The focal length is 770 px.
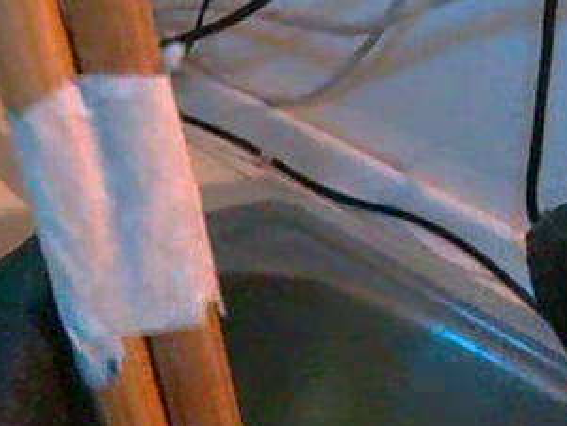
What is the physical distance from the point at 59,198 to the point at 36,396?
1.8cm

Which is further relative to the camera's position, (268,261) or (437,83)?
(437,83)

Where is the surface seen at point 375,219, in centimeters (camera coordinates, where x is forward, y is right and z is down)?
(50.5, 6.1, 0.4)

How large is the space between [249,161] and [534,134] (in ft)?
0.659

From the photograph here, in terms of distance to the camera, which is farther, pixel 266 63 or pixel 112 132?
pixel 266 63

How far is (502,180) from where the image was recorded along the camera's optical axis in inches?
18.83

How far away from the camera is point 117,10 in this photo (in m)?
0.065

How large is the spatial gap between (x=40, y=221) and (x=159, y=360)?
0.67 inches

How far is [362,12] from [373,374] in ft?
0.752

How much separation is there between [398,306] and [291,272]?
63mm

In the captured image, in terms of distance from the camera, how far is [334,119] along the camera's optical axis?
1.721ft

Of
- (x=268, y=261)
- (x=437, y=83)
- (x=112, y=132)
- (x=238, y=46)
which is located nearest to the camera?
(x=112, y=132)

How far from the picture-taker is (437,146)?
1.618 feet

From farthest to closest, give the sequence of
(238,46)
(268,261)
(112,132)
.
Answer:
1. (238,46)
2. (268,261)
3. (112,132)

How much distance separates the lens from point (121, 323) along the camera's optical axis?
0.070 m

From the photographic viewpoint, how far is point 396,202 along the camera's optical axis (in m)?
0.505

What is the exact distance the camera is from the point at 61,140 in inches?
2.58

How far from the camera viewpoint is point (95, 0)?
64mm

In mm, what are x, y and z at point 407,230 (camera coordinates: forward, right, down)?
(499, 81, 11)

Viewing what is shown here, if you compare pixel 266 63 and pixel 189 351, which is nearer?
pixel 189 351

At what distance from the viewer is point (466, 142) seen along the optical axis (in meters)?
0.484

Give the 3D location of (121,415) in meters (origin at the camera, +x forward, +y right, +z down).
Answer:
(0.072, -0.015, 0.019)
